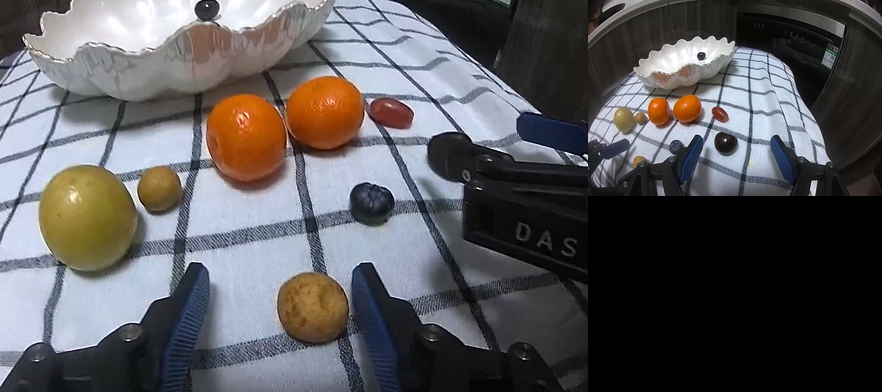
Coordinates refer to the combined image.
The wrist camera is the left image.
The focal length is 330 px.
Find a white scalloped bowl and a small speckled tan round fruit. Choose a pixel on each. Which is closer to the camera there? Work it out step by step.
White scalloped bowl: at (134, 73), depth ≈ 17.6 cm
Small speckled tan round fruit: at (312, 306), depth ≈ 10.7 cm
Comparison: 10.7 < 17.6
Answer: small speckled tan round fruit
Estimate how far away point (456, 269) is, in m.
0.137
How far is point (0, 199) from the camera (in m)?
0.163
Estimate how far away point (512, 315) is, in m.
0.116
